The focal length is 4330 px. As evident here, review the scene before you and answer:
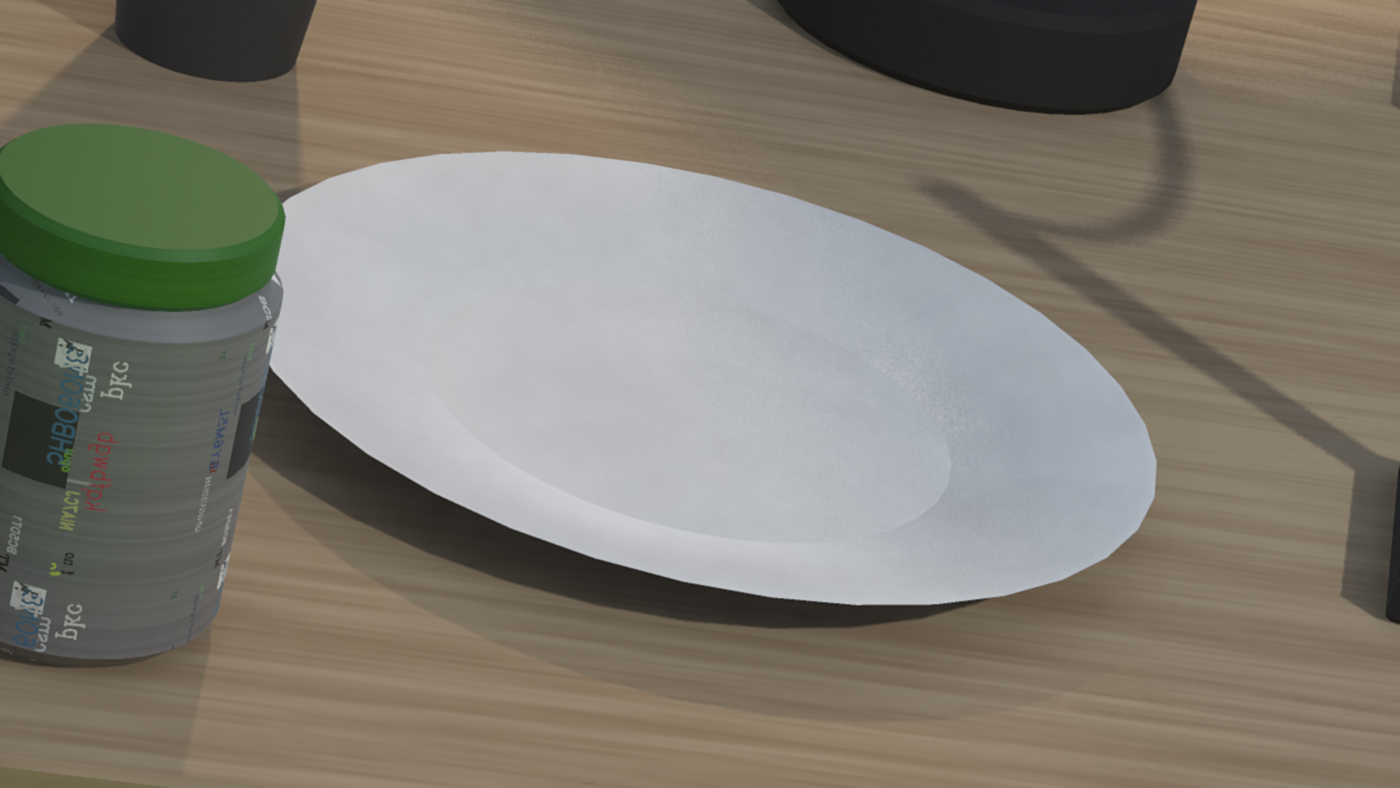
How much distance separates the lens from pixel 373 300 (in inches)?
45.07

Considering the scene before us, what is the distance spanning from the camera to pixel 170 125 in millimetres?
1239

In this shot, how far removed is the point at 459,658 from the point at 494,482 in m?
0.070

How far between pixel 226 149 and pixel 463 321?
0.115 m

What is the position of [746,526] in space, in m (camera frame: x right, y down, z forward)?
(0.012, 0.033, 1.091)

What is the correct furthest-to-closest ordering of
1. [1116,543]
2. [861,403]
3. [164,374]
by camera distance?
[861,403] → [1116,543] → [164,374]

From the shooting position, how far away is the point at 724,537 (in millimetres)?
1083

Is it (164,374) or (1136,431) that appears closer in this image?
(164,374)

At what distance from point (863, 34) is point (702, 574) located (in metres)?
0.401

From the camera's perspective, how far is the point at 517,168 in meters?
1.226

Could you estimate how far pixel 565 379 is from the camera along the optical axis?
114.2 centimetres

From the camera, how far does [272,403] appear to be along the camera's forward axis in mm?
1100

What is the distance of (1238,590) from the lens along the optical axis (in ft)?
3.712

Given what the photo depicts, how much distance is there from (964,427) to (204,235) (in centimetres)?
30.0

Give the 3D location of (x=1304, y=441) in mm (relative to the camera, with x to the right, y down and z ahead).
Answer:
(171, 13, 1224)

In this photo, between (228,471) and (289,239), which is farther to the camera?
(289,239)

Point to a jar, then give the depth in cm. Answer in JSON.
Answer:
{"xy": [126, 385], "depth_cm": 92.7}

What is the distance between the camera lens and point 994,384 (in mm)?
1185
